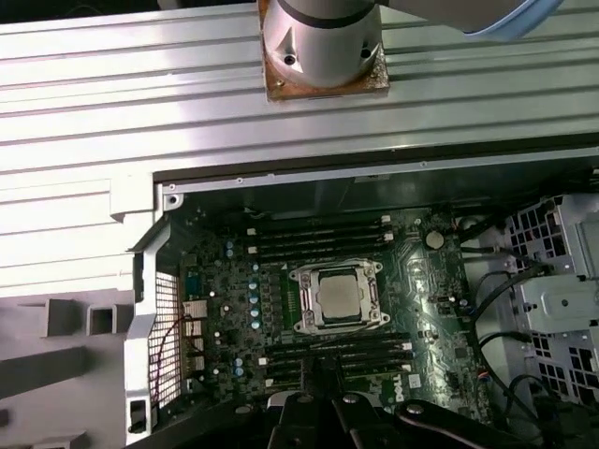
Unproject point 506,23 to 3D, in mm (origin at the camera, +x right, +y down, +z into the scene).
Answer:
(174, -172, 306)

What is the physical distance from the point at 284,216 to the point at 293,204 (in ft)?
0.202

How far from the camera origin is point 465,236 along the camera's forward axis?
1.415 ft

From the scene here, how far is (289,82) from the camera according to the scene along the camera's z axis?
1.541ft

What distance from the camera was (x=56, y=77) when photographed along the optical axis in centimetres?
47.7

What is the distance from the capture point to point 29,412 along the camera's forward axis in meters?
0.386

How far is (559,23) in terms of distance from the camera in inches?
19.49

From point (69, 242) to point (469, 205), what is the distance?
18.69 inches

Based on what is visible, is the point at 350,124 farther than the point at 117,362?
Yes

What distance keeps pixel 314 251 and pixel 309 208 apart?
55mm

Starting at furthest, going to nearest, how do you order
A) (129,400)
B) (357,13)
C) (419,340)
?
(419,340) > (357,13) > (129,400)

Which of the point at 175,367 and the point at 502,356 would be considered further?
the point at 502,356

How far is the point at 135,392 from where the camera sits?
24.2 cm

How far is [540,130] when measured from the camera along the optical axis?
0.462 m

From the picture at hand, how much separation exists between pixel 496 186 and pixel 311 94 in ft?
0.802

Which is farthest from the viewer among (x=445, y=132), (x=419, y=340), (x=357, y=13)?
(x=445, y=132)

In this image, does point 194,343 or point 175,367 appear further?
point 194,343

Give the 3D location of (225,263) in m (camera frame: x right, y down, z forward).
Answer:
(-0.081, 0.038, 0.413)

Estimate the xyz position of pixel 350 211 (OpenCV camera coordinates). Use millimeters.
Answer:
(59, -20, 420)

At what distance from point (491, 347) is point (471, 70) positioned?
1.143 ft

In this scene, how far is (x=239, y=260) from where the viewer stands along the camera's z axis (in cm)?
41.3

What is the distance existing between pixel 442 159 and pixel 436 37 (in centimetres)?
30.6

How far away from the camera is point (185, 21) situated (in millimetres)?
495
